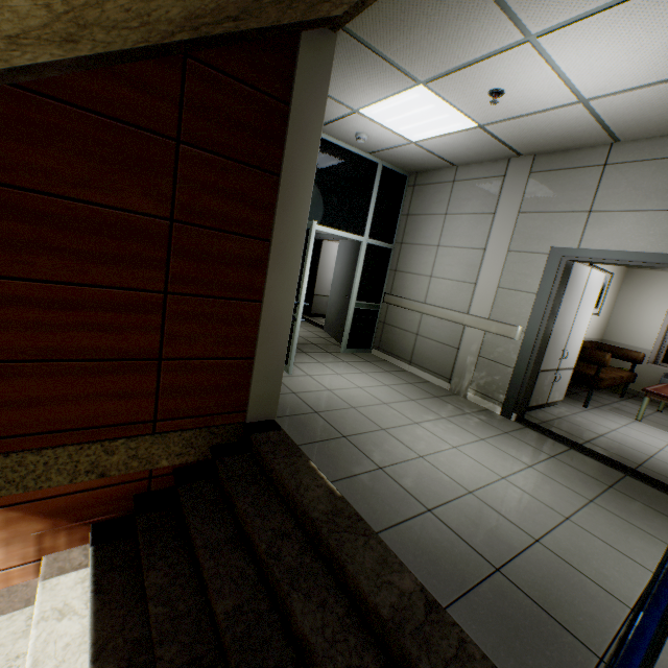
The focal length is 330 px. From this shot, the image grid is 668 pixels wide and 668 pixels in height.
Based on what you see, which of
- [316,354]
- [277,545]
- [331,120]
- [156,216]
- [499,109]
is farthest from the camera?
[316,354]

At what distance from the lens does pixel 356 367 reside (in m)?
5.32

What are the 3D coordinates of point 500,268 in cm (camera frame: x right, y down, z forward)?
(223, -87, 447)

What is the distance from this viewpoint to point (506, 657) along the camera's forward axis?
1.46m

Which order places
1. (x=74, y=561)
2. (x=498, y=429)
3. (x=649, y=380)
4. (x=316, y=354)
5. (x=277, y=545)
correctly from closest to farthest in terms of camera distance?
(x=277, y=545), (x=74, y=561), (x=498, y=429), (x=316, y=354), (x=649, y=380)

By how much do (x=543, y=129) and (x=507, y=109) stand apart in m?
0.58

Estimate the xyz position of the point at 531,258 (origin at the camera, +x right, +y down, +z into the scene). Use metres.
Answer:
(2.48, -0.95, 4.18)

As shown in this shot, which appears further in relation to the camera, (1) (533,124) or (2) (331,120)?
(2) (331,120)

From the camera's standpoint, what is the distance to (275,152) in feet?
8.36

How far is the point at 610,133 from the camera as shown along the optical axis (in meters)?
3.38

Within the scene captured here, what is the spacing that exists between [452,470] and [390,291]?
12.5ft

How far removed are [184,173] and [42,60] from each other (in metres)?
0.80

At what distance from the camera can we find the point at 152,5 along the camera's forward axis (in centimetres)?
145

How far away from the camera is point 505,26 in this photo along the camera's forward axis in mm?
2279

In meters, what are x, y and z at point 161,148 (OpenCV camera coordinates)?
(-1.11, -1.19, 2.14)

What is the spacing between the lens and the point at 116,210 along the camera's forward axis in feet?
6.89

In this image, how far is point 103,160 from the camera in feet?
6.57

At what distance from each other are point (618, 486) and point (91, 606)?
425cm

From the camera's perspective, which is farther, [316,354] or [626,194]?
[316,354]

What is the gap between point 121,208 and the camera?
2111mm

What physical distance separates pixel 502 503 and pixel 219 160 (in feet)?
10.7

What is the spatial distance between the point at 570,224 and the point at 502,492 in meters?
3.11

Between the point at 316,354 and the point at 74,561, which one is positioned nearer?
the point at 74,561
